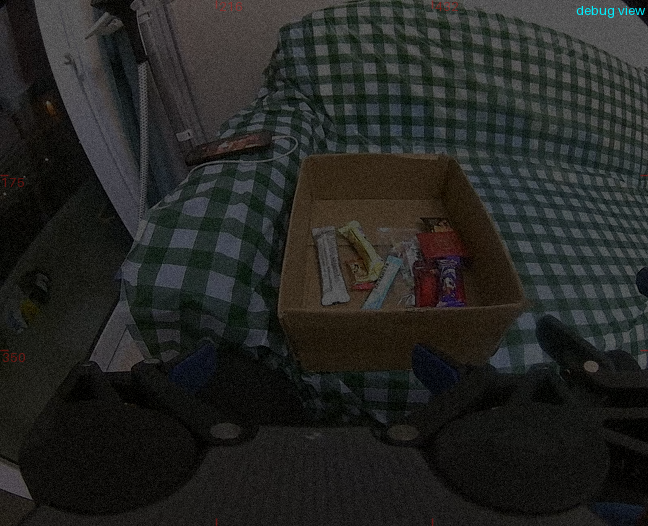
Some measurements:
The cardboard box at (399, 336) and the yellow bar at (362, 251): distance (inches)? Straight line: 7.1 in.
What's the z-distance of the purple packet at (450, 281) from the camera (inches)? Close to 14.4 in.
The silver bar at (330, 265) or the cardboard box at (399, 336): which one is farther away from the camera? Looks like the silver bar.
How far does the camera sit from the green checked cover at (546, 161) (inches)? 25.4 in.
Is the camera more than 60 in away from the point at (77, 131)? No
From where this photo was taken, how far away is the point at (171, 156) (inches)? 32.1 in.
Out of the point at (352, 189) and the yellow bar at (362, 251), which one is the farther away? That would be the point at (352, 189).
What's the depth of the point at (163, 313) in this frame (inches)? It's about 12.1 in away.
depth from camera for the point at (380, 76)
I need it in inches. Somewhere near 25.3 in.
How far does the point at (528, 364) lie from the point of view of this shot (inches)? Its depth is about 13.3 in.
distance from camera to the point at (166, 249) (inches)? Looks like 13.2 in.
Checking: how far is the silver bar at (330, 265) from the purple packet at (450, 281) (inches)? My estimate is 7.0 in.
